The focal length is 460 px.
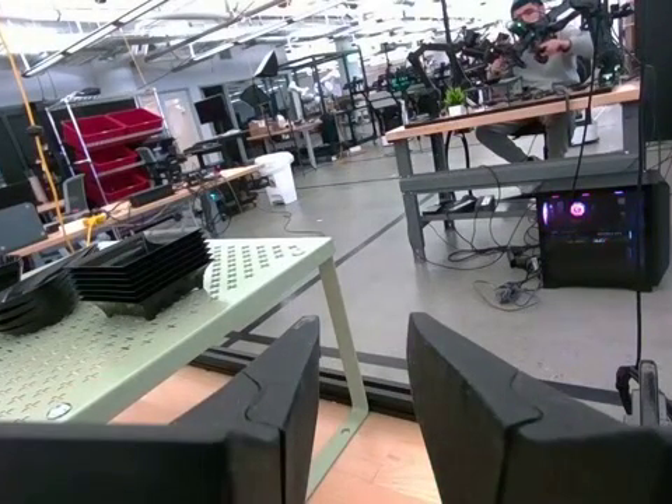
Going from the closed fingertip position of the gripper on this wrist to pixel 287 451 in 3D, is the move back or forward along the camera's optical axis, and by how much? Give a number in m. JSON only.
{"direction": "back", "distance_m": 0.049}

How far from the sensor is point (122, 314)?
10.42 inches

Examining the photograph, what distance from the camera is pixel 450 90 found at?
249.4 centimetres

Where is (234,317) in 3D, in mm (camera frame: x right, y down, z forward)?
(-56, 36, 246)

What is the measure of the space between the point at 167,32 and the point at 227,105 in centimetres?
106.2

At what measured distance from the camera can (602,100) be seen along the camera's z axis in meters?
2.025

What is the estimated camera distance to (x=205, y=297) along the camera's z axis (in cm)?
26.8

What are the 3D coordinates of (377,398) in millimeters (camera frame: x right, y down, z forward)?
(33, 120, 373)

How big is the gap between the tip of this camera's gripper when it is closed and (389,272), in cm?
274.7

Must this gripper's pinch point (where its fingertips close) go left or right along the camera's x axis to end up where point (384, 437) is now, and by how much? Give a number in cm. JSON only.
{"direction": "right", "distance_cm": 3.0}

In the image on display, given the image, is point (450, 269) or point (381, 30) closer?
point (450, 269)

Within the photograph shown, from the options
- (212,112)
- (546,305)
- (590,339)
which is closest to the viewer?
(590,339)

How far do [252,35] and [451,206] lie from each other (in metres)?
4.051

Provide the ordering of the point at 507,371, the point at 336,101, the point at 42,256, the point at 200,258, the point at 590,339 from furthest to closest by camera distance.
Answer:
the point at 336,101 > the point at 42,256 > the point at 590,339 > the point at 200,258 > the point at 507,371

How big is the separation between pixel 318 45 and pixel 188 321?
6.353 meters

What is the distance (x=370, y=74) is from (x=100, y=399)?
6527 millimetres

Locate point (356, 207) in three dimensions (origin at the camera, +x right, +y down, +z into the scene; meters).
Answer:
(0.193, -0.433, 4.485)

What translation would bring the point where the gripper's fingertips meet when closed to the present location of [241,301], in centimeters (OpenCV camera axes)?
(-5.9, 0.8, 14.2)

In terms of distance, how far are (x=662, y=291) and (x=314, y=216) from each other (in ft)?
10.080

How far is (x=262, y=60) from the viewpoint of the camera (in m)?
5.972

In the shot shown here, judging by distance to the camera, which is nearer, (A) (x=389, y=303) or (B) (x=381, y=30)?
(A) (x=389, y=303)

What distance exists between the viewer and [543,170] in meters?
2.255

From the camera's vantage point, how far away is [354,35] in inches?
232.29

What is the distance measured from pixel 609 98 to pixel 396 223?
1.947 m

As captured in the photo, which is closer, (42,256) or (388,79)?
(42,256)

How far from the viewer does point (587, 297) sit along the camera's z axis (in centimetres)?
208.6

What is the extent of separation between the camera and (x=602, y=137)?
7.595ft
